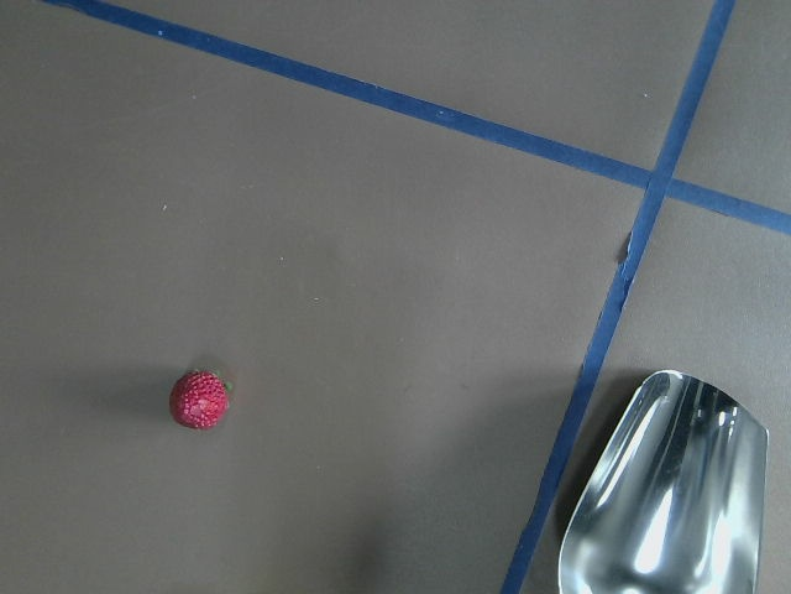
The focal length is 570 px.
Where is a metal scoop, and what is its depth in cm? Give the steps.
Pixel: (669, 514)
Edges: (590, 480), (763, 492)
Apparent size = √((763 - 590)² + (492 - 480)²) = 173 px
Real size ≈ 8.7 cm
Distance from the camera = focal length × real size / apparent size = 570 × 8.7 / 173 = 28.7 cm
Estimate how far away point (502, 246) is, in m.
0.313
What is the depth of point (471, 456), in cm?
32.2
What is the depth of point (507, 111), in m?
0.307
